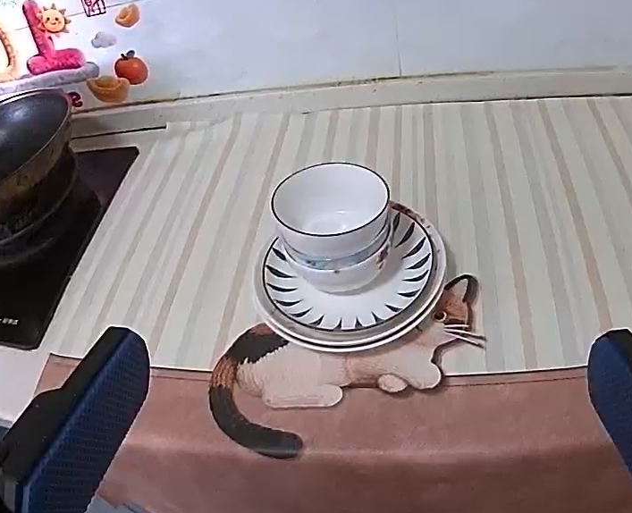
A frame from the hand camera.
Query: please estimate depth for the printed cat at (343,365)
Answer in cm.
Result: about 54.8 cm
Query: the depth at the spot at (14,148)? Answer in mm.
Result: about 788 mm
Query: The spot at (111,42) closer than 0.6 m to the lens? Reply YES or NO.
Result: NO
